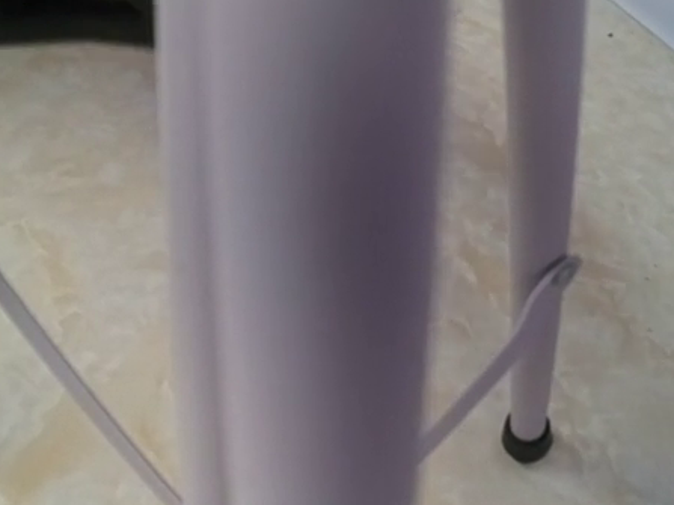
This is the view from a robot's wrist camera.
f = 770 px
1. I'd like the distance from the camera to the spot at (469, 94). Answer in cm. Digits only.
47.5
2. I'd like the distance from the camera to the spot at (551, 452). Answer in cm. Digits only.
30.7
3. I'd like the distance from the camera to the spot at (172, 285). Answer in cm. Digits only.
32.8
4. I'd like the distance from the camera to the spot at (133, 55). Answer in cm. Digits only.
45.9
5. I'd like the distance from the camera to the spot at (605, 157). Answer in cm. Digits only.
45.0
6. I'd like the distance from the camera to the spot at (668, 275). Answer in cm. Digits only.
38.8
